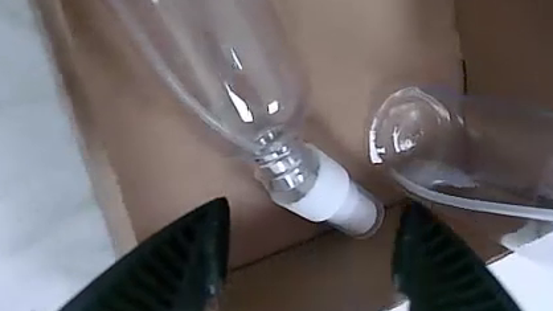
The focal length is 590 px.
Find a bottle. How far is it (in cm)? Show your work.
Position in the image: (193, 7)
Opposite edges: (162, 78), (270, 4)
Apparent size = sqrt((270 - 162)^2 + (78 - 4)^2) = 131 px
True size: about 4.7 cm
Distance = focal length * true size / apparent size = 590 * 4.7 / 131 = 21.2 cm
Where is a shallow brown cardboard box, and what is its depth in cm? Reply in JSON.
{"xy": [472, 16], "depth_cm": 24.2}
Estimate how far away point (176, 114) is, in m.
0.213
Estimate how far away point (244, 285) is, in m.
0.228
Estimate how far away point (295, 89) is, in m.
0.226
